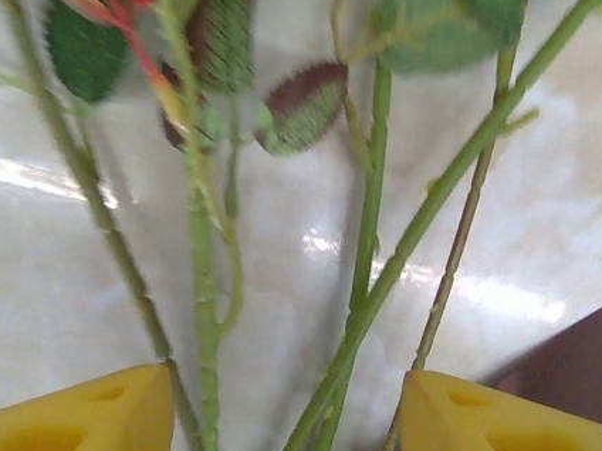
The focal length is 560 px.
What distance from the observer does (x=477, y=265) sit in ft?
0.590

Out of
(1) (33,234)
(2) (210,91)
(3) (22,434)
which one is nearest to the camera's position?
(3) (22,434)

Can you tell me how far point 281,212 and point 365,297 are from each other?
3.5cm

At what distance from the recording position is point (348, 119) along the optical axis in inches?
6.23

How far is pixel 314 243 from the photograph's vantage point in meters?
0.168

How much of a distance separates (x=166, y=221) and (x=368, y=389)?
0.082m

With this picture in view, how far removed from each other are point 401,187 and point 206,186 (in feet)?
0.207

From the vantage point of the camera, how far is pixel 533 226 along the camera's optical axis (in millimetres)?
182

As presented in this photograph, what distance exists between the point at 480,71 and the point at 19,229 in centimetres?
14.2

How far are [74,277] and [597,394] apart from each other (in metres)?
0.175

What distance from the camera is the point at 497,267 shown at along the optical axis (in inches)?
7.14

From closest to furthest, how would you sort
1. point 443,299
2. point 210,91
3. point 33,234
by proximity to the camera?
point 210,91 < point 33,234 < point 443,299

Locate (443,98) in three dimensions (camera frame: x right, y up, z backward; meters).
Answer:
(0.043, 0.039, -0.169)

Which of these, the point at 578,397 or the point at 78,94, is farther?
the point at 578,397

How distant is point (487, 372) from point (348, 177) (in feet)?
0.263

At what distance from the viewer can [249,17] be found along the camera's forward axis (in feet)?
0.420

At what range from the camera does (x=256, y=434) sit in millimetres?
173

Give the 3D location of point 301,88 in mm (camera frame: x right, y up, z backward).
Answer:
(0, 33, -134)

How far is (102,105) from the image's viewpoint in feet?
0.491

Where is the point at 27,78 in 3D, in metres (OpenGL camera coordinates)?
(-0.073, 0.039, -0.145)

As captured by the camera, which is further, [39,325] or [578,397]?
[578,397]

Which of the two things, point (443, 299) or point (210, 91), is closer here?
point (210, 91)

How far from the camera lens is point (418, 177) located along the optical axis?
17.1 cm
